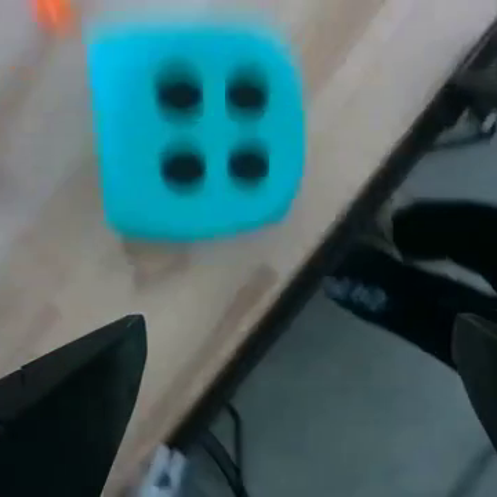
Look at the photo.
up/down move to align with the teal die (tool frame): 0.051 m up
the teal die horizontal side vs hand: Left
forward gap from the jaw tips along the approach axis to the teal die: 0.071 m
